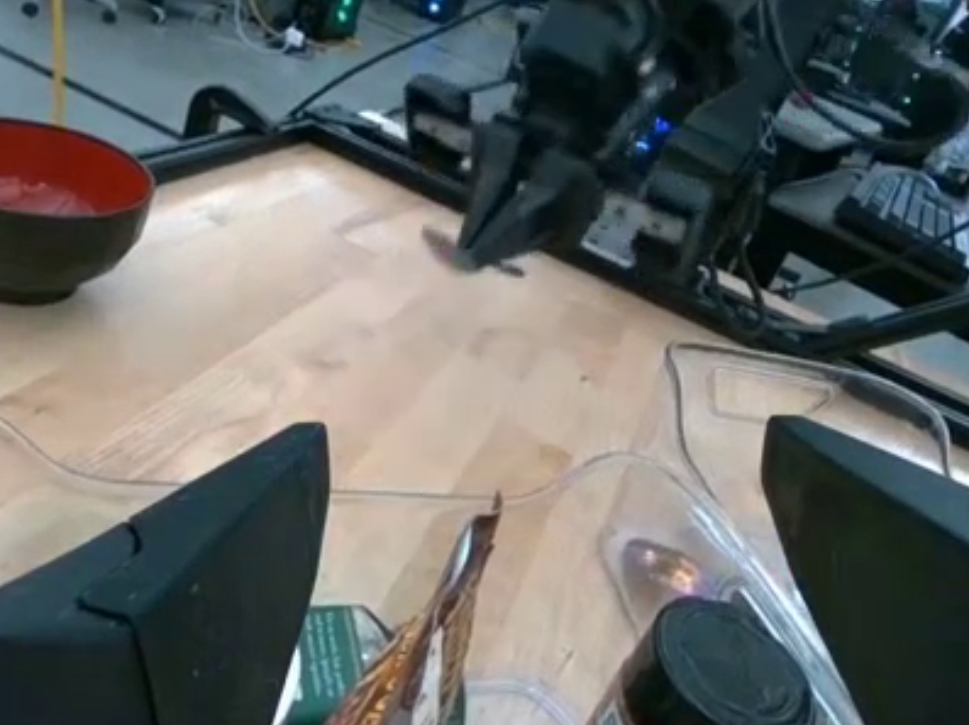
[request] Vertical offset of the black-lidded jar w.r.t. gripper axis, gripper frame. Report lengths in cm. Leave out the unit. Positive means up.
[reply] -9.8
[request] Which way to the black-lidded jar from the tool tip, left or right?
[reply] right
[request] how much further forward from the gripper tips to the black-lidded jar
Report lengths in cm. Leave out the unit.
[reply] 5.4
